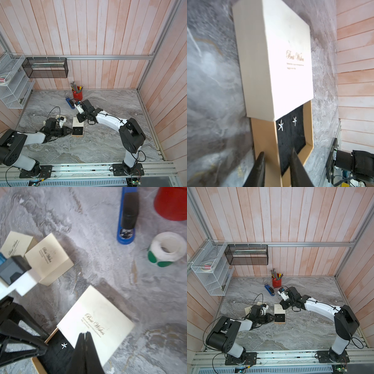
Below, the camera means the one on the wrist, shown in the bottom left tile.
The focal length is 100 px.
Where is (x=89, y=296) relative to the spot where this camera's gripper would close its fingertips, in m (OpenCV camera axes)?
(-0.002, -0.023, 0.087)

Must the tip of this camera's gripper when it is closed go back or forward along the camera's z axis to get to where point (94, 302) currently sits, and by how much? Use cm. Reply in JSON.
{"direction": "forward", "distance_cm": 8.4}

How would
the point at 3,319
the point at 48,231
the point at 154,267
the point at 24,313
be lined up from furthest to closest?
the point at 48,231 → the point at 154,267 → the point at 24,313 → the point at 3,319

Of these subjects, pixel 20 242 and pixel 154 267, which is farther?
pixel 20 242

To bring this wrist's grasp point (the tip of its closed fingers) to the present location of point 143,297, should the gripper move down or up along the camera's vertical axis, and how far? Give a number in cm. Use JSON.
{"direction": "up", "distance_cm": 2.0}

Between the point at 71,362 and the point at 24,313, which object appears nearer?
the point at 71,362

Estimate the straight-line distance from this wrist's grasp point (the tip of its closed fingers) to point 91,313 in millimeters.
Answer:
81

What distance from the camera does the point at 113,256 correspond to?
0.762 ft

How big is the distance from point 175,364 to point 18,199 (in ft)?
1.854

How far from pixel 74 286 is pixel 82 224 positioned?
15.3cm

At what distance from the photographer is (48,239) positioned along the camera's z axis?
8.91 inches

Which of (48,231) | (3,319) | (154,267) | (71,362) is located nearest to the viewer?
(71,362)

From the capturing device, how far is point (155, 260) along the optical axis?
0.667 ft

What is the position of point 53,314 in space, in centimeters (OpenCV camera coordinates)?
(-8.7, 6.9, 22.1)

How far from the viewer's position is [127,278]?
0.216 meters

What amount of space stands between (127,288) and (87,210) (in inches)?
8.54

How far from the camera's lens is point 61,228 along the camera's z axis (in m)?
0.275

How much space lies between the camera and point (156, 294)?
20.2cm

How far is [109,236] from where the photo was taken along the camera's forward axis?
246 millimetres

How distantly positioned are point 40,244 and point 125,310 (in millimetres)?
221

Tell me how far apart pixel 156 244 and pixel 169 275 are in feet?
0.196

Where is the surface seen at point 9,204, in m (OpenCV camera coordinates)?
(-0.292, -0.248, 0.339)

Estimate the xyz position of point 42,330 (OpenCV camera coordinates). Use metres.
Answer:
(-0.093, 0.085, 0.184)

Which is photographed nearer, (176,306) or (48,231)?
(176,306)

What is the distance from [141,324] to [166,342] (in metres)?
0.043

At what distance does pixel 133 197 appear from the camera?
0.193 metres

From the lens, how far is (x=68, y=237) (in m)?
0.263
